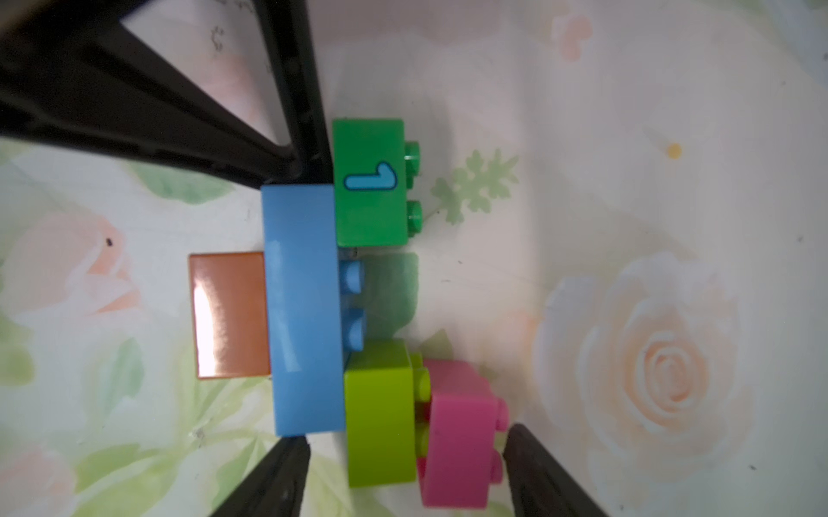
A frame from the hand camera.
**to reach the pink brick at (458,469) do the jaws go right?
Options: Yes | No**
Yes

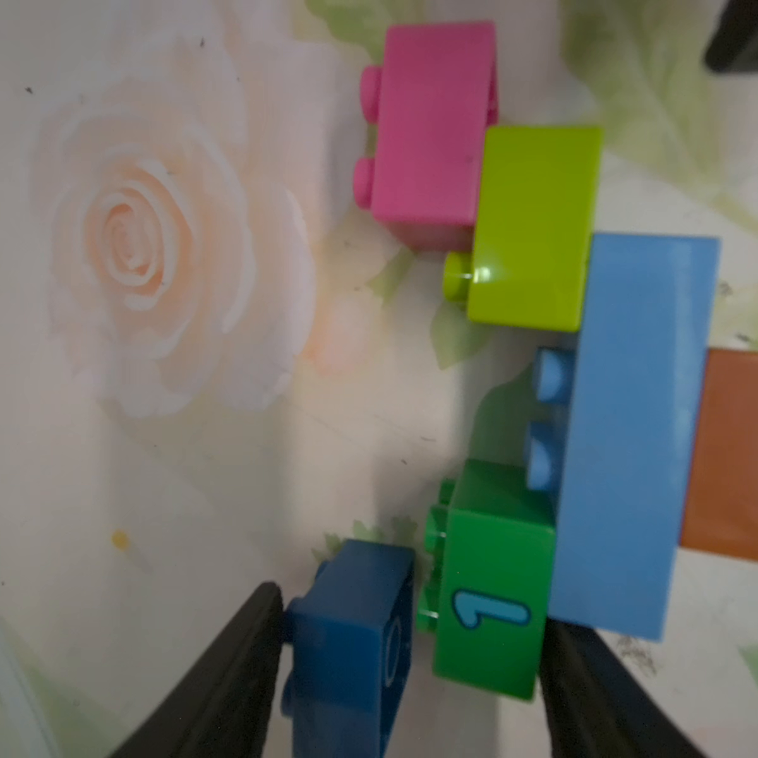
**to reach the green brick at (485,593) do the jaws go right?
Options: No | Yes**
Yes

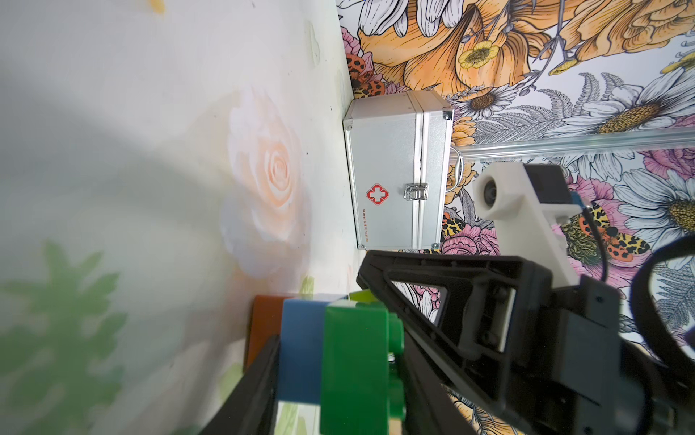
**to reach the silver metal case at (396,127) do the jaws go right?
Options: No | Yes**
Yes

